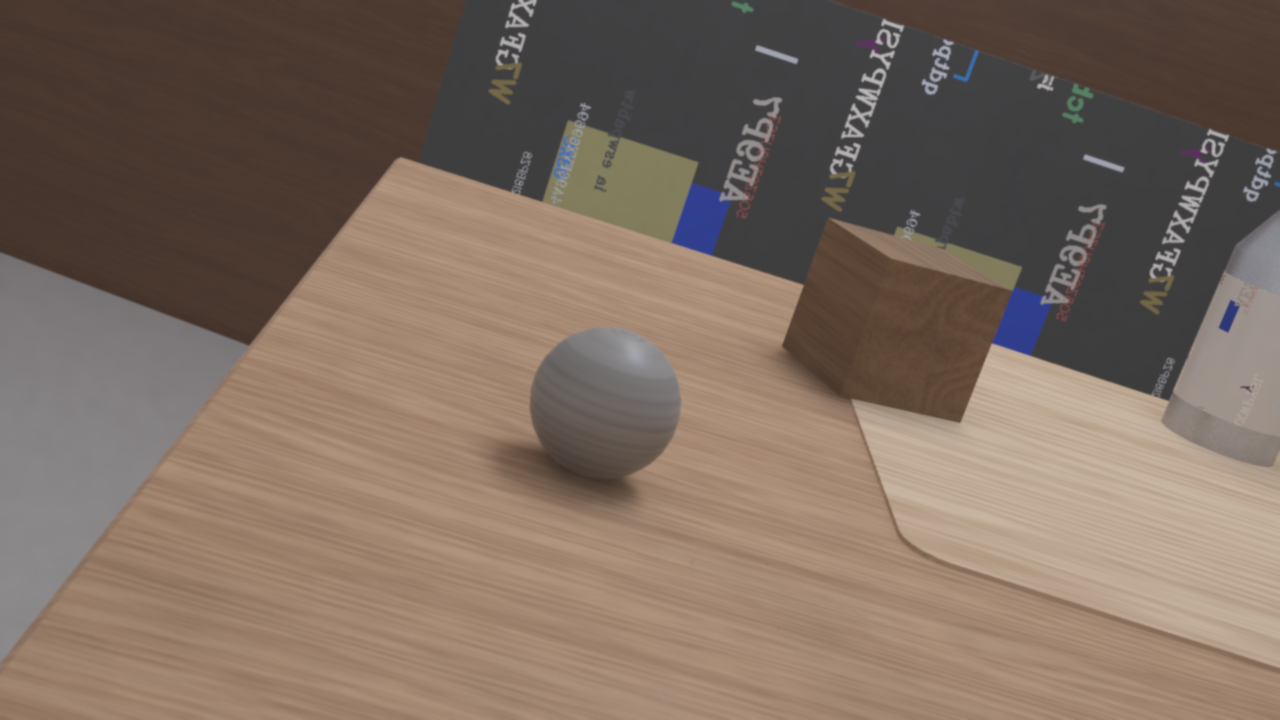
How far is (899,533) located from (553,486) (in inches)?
4.37

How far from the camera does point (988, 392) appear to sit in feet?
2.28

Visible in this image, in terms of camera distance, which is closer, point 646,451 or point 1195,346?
point 646,451

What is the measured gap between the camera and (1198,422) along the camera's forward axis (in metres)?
0.73

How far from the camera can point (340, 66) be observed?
3197mm

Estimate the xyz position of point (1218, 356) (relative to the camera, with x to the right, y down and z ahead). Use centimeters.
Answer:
(25.5, -0.2, 72.7)

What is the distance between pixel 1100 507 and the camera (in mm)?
572

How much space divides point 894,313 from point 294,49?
2.78 meters

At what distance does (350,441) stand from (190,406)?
2.63 metres

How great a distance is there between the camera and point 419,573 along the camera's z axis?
344mm

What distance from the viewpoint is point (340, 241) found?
0.59m

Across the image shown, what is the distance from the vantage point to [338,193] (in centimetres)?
325.0

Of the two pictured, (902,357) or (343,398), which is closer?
(343,398)

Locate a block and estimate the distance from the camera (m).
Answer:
(895, 321), 0.600 m

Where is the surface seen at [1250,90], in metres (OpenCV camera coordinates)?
(1.081, -0.477, 2.918)

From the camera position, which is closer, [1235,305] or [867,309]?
[867,309]

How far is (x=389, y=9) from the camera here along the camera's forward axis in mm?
3158

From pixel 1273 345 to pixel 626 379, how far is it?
1.343 feet
